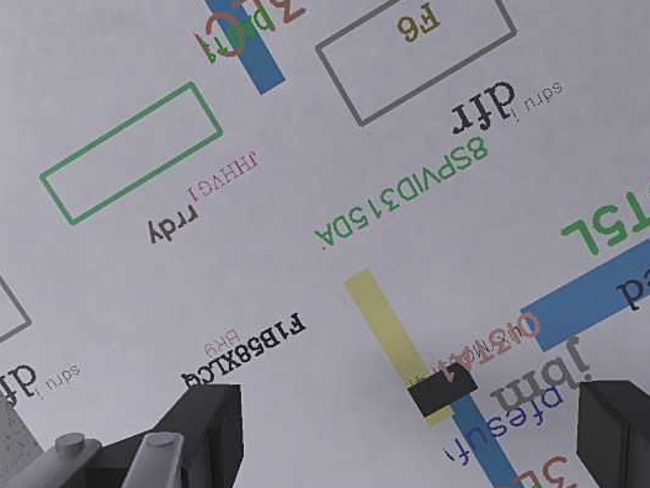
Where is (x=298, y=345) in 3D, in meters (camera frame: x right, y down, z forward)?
(-0.007, 0.028, 0.175)

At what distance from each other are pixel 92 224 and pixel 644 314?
15.1cm

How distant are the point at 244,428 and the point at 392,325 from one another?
0.05 metres

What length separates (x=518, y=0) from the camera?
15.9 cm

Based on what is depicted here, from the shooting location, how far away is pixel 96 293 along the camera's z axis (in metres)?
0.17

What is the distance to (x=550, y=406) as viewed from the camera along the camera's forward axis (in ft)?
0.58

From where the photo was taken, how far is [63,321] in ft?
0.58

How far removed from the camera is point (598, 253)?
0.553ft

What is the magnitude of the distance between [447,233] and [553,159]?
3.3 cm

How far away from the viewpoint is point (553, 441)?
0.18 metres

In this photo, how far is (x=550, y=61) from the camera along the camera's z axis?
0.528 ft

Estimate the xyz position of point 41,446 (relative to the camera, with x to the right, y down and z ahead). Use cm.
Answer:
(-8.0, 5.7, 18.2)

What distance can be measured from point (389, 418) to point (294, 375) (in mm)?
29

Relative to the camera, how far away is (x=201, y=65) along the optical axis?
6.45 inches

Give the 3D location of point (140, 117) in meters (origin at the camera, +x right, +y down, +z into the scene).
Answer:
(-0.048, -0.033, 0.167)

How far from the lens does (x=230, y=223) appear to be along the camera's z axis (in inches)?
6.70
